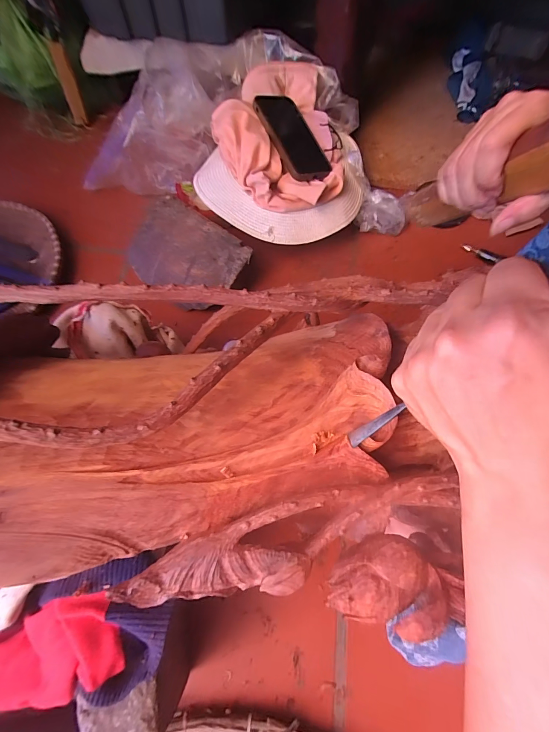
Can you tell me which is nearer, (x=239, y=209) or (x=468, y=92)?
(x=239, y=209)

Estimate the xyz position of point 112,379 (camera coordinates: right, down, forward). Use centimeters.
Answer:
(-10.5, 0.8, 21.7)

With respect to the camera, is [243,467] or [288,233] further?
[288,233]

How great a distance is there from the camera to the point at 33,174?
63.5 cm

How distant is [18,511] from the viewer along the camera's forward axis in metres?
0.168

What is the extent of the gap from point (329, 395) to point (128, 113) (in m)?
0.656

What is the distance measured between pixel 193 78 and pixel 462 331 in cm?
63.3

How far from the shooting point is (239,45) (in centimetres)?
60.4

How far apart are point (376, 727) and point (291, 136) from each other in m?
0.820

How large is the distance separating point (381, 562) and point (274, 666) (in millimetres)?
292

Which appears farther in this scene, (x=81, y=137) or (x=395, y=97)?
(x=395, y=97)

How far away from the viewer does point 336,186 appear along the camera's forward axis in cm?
54.3

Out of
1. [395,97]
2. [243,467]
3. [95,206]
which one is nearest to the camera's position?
[243,467]

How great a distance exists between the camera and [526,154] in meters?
0.211

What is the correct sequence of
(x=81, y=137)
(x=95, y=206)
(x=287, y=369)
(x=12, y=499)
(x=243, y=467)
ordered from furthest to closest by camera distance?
(x=81, y=137), (x=95, y=206), (x=287, y=369), (x=243, y=467), (x=12, y=499)

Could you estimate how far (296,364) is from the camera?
0.257m

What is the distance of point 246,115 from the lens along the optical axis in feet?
1.699

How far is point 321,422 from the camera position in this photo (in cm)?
23.2

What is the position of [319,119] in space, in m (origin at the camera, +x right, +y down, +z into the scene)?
(0.078, -0.427, 0.577)

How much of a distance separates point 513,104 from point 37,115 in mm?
859

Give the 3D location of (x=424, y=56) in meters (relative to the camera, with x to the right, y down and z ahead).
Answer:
(0.406, -0.837, 0.900)

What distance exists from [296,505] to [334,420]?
0.065 metres

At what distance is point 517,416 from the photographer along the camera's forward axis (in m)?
0.135
